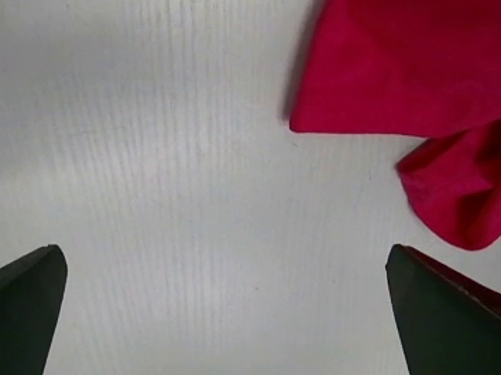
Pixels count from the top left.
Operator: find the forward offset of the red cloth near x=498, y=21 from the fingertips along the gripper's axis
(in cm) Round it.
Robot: 13
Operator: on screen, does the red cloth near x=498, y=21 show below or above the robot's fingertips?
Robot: above
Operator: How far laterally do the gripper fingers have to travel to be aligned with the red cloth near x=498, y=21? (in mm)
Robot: right 120
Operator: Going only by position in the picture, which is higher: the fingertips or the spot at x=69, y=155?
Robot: the spot at x=69, y=155
